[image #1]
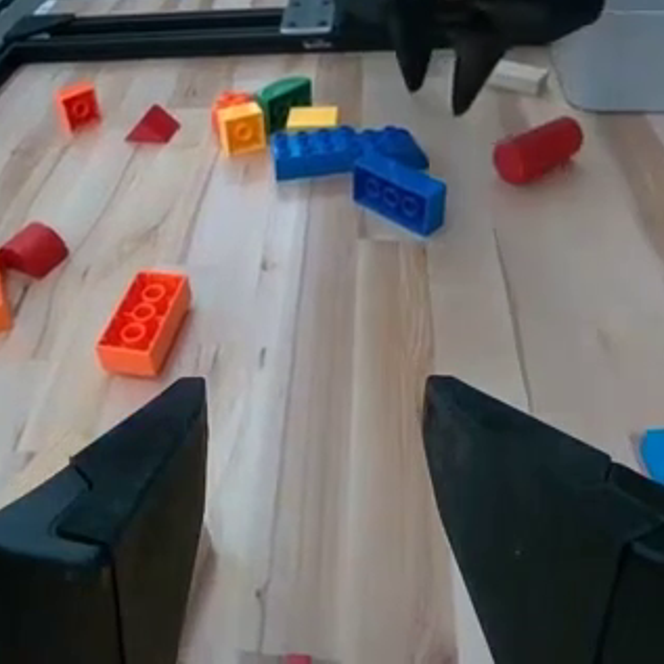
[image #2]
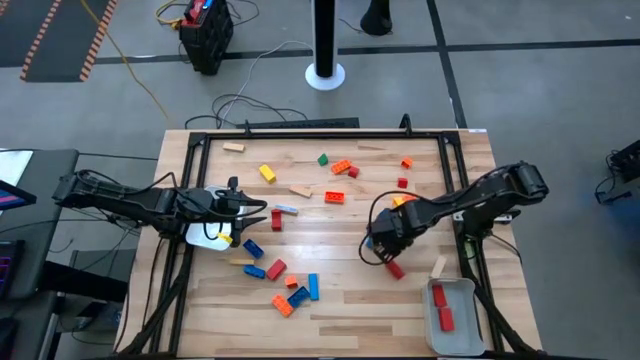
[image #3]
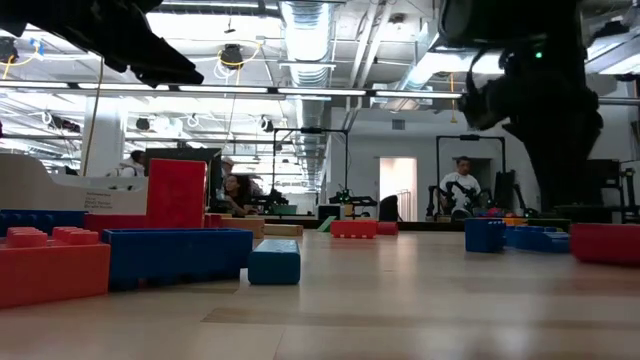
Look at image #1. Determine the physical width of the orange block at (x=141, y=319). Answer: 3.9cm
